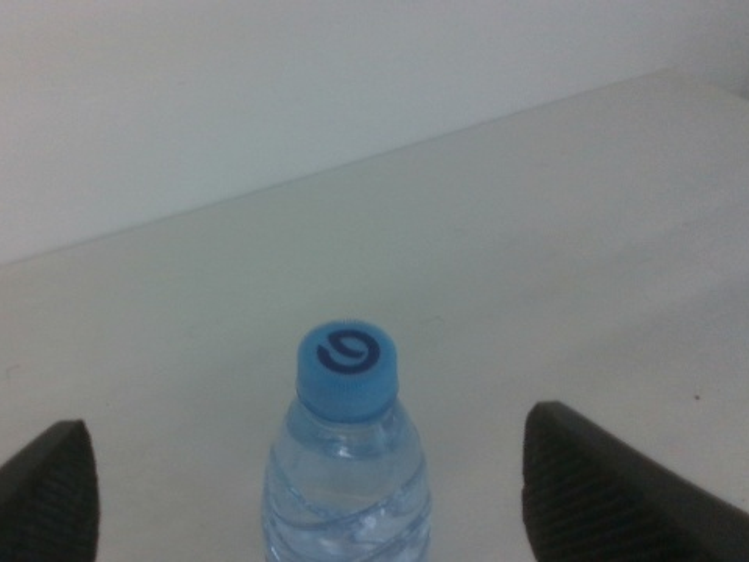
**In the approach direction, what's the distance between the fingertips and the blue cap at x=347, y=362, in centimeters? Tell me briefly.**
Estimated 8.7 cm.

**Is my end effector aligned on the blue cap at x=347, y=362 inside 1.3 cm?**
No.

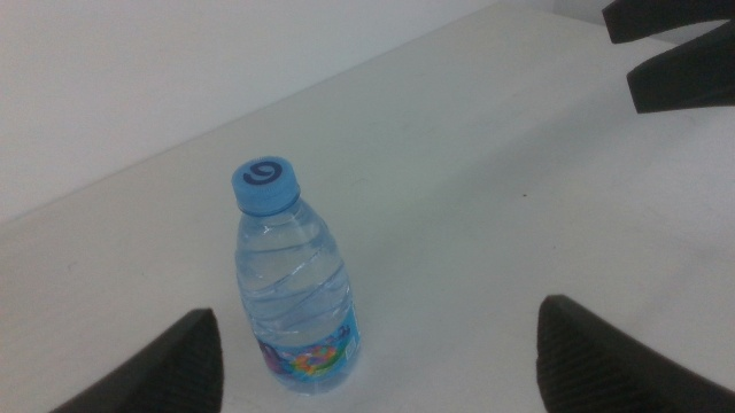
**In the approach direction, what's the distance between the fingertips and the bottle at x=294, y=286, in centimeters? Tell me briefly.**
Estimated 14.4 cm.

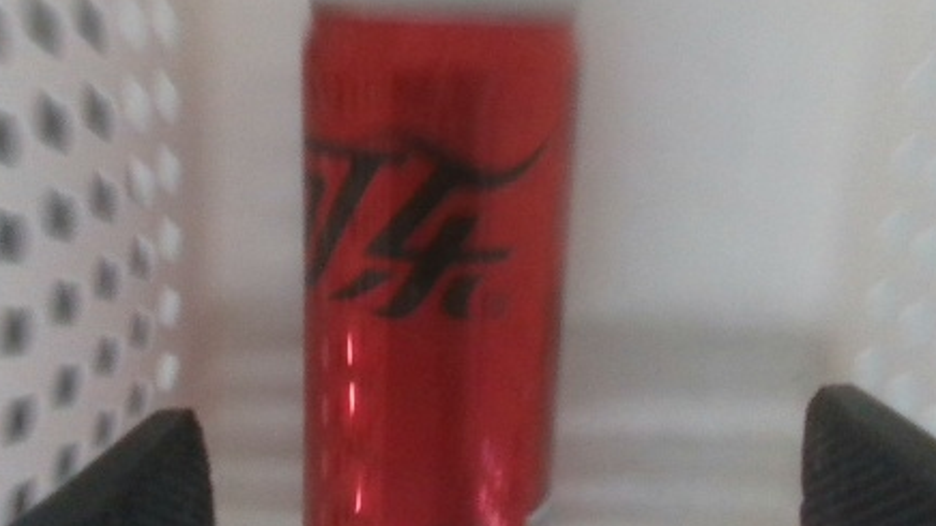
**In the approach direction, what's the distance between the fingertips and the red soda can at x=436, y=301, in centimeters? Tell me briefly.**
Estimated 4.9 cm.

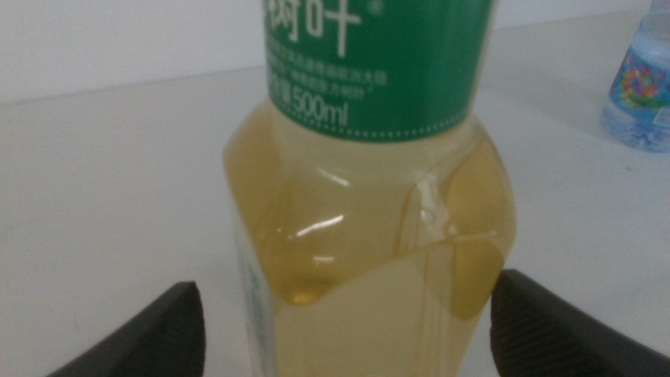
**In the approach direction, what's the distance between the fingertips and the green label at x=382, y=73, in centimeters? Tell me briefly.**
Estimated 31.8 cm.

